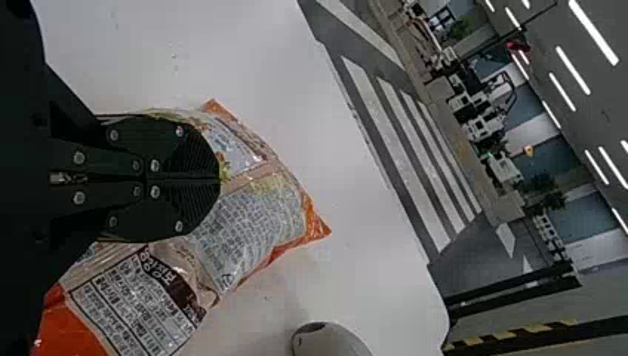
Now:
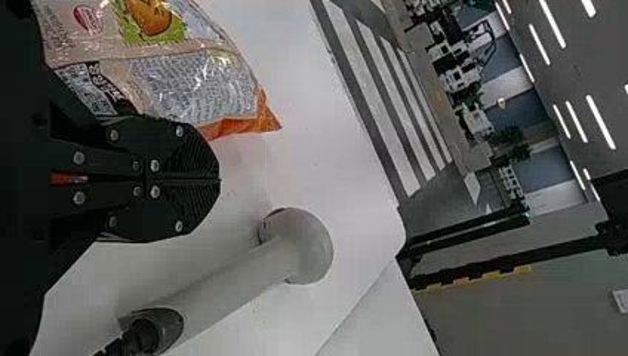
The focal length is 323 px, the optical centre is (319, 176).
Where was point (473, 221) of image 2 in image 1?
[513, 280]
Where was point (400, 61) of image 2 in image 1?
[421, 113]
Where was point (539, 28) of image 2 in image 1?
[561, 77]
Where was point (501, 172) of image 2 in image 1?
[535, 222]
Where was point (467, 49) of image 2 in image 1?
[487, 99]
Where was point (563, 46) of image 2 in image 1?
[588, 93]
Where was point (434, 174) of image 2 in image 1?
[464, 226]
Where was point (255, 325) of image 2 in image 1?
out of view
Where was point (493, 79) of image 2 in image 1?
[517, 126]
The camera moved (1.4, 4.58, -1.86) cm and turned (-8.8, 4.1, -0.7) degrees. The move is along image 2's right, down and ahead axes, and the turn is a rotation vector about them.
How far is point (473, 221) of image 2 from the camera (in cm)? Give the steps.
Match in image 1: (513, 280)
Lens distortion: small
Without the rotation = (513, 280) rotated by (8.8, -4.1, 0.7) degrees = (476, 227)
Disparity in y = 227 - 221 = 6 px, too small to triangulate
Depth by eye ≈ 244.6 cm
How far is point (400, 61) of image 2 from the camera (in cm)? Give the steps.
Match in image 1: (421, 113)
Lens distortion: small
Without the rotation = (421, 113) rotated by (8.8, -4.1, 0.7) degrees = (401, 63)
Disparity in y = 63 - 61 = 2 px, too small to triangulate
Depth by eye ≈ 544.8 cm
